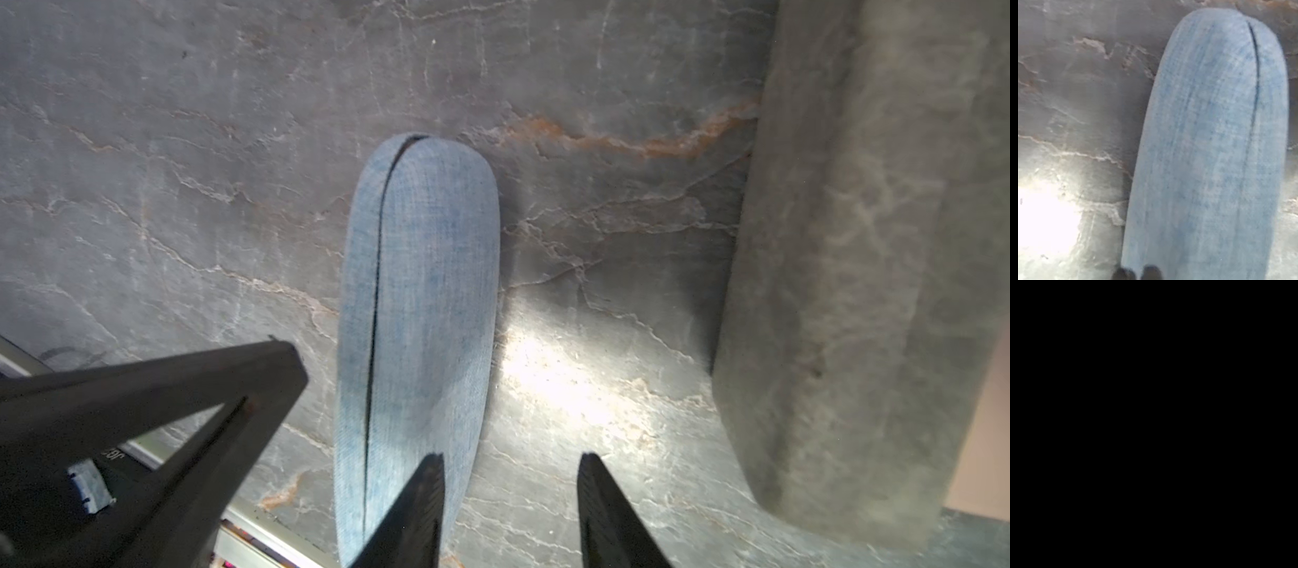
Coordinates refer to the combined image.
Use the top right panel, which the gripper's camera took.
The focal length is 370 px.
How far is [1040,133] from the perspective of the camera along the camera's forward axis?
13.9 centimetres

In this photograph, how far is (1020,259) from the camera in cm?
15.1

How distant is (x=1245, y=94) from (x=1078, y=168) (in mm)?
76

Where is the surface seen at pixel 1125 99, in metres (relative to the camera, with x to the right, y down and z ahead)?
(-0.014, -0.016, 0.149)

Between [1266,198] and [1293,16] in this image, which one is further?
[1293,16]

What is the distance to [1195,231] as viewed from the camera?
100 mm

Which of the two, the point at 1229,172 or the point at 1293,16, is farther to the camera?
the point at 1293,16

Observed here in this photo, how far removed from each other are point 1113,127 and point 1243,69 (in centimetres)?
6.5

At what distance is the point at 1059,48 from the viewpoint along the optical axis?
0.435 ft

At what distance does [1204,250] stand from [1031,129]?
0.076m

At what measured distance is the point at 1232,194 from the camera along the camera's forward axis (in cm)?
10.1

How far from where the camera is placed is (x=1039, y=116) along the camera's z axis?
137 mm

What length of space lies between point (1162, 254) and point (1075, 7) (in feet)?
0.275

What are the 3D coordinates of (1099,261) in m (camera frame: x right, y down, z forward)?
(-0.026, 0.047, 0.167)

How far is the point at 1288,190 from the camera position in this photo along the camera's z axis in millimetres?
201

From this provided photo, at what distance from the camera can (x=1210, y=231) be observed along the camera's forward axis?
3.97 inches
